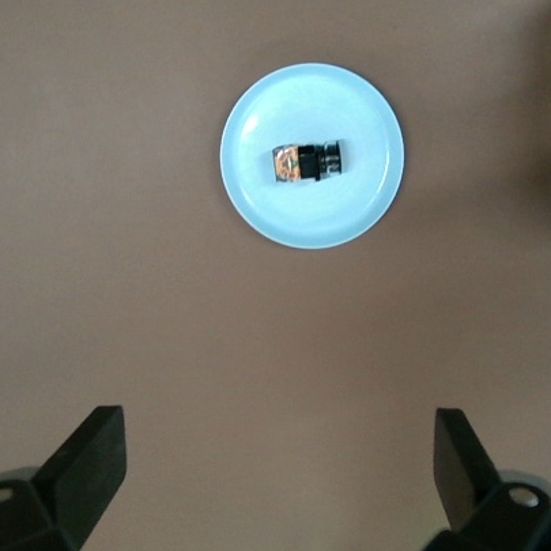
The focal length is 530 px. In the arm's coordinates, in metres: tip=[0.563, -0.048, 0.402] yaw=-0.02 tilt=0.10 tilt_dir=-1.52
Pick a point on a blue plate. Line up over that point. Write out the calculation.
Blue plate: pixel (312, 212)
Where the gripper would land: (300, 225)
Error right in the picture ≈ 0.012 m
Error up in the picture ≈ 0.013 m
Picture right, in the arm's axes = (cos(yaw), sin(yaw)) = (cos(-0.02), sin(-0.02)) = (1.000, -0.020)
Picture up, in the arm's axes = (-sin(yaw), cos(yaw)) = (0.020, 1.000)
Move = error right × picture right + error up × picture up = 0.012 × (1.000, -0.020) + 0.013 × (0.020, 1.000) = (0.012, 0.013) m
Goal = tip + move = (0.563, -0.048) + (0.012, 0.013) = (0.575, -0.035) m
Length of the move = √(0.012² + 0.013²) = 0.018 m
Lined up before moving (within 0.02 m)? 0.018 < 0.02, so yes
